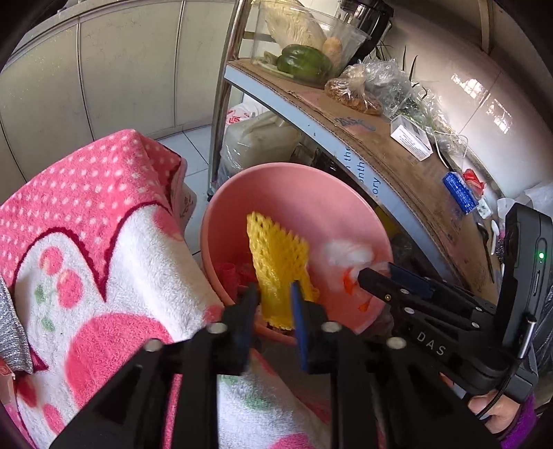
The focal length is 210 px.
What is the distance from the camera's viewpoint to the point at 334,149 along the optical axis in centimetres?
28.1

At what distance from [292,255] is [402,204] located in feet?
0.59

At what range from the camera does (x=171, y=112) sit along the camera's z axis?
771 millimetres

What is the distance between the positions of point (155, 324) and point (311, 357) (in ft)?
0.34

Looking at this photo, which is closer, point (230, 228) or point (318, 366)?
point (318, 366)

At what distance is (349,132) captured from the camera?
250 millimetres

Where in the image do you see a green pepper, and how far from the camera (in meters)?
(304,62), 0.292 meters

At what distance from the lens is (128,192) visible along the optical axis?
0.471 ft

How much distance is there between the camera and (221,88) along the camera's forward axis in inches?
16.01

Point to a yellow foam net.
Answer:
(277, 263)

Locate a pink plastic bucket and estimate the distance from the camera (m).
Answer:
[294, 193], 0.305 m

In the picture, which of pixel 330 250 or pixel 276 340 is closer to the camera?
pixel 276 340

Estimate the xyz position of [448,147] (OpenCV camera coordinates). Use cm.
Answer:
(40.4, -20.3, 34.3)

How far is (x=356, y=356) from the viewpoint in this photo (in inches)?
2.41

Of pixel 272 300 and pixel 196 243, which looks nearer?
pixel 272 300

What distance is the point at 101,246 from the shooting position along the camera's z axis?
0.12 meters

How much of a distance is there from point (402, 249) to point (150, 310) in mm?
611

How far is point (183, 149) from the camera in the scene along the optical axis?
0.86 m

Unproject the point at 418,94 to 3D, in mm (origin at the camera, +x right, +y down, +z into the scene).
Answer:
(330, -326, 330)

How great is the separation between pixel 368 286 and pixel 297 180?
178mm
